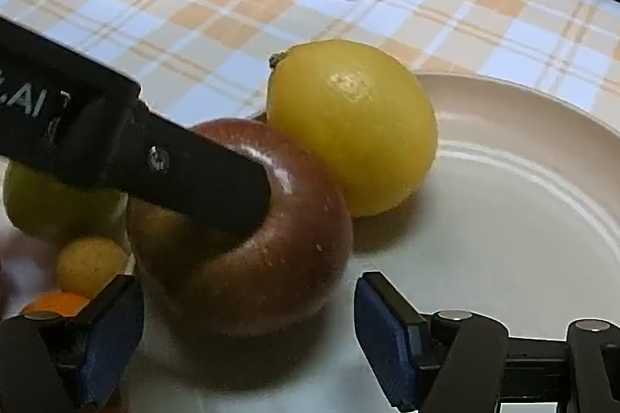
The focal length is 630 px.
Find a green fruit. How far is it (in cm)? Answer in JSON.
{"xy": [46, 209], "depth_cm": 20.7}
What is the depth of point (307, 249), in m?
0.16
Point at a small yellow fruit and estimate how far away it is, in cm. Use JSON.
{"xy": [345, 99], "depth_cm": 19.4}
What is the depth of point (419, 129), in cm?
19.7
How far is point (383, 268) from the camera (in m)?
0.21
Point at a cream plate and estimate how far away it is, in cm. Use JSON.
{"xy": [538, 220], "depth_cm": 21.1}
